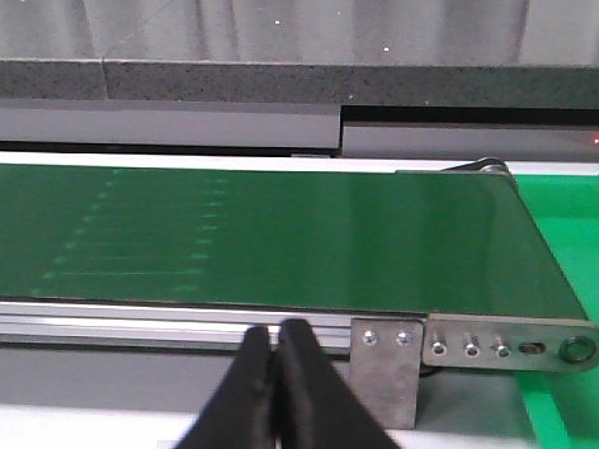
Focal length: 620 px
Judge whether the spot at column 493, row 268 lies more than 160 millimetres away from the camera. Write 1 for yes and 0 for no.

1

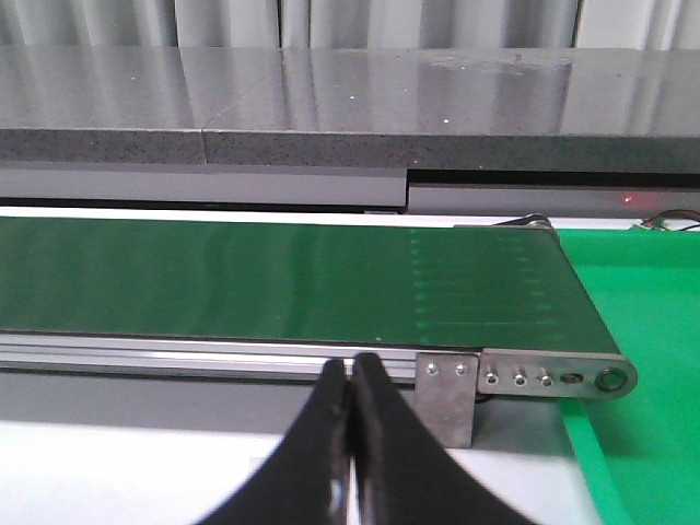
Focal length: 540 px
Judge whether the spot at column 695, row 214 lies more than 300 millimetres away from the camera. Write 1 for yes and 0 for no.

1

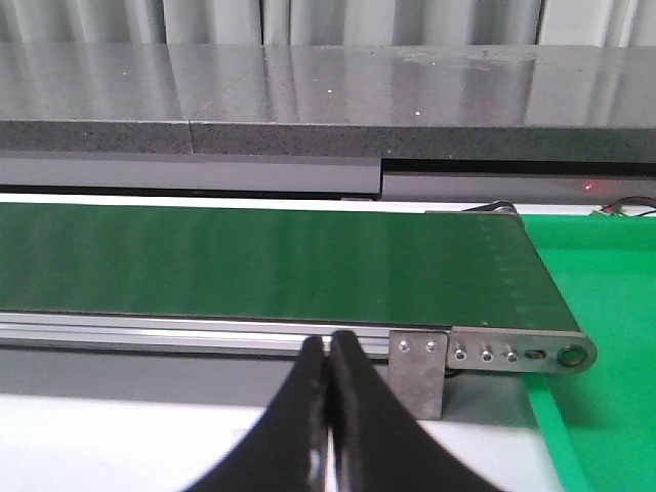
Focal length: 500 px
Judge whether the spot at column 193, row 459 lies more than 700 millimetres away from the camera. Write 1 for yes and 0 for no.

0

